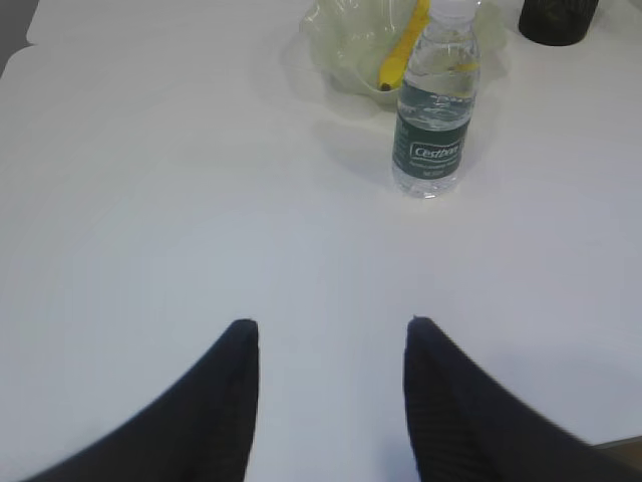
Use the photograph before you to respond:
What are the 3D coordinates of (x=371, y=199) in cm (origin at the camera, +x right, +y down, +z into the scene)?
(4.5, -2.3, 44.6)

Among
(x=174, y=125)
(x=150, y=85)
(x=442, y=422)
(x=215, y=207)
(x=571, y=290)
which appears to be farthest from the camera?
(x=150, y=85)

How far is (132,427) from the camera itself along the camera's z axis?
0.246 ft

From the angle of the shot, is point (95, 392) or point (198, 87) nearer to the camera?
point (95, 392)

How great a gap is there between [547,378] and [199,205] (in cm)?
31.4

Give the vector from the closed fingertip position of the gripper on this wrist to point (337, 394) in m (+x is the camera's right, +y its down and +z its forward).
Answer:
(0.009, 0.084, 0.218)

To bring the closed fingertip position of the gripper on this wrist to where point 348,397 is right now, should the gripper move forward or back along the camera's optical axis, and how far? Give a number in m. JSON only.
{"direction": "forward", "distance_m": 0.216}

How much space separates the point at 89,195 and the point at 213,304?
7.07 inches

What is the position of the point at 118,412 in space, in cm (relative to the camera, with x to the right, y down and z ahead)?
(-13.9, 12.8, 34.1)

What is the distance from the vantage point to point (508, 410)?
0.260 ft

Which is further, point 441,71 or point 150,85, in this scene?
point 150,85

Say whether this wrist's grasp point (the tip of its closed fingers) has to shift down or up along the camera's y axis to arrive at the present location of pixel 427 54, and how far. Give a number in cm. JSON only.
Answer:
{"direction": "up", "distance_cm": 15.0}

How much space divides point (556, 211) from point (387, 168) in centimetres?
15.1

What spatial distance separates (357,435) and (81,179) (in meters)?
0.35

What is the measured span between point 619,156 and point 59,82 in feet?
1.98

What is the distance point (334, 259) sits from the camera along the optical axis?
40.8 cm

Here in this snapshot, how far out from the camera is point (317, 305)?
382 millimetres

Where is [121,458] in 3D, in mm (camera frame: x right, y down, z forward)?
(-26, 31, 66)

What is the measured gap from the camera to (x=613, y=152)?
0.47 meters

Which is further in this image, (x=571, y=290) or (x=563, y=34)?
(x=563, y=34)

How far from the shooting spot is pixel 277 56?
595 mm

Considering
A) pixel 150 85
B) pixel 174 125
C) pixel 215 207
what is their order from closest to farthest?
pixel 215 207 → pixel 174 125 → pixel 150 85

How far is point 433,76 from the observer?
0.35 m

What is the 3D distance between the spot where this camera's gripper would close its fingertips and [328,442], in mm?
227

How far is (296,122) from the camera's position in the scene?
51.9cm

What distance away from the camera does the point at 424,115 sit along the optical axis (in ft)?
1.24
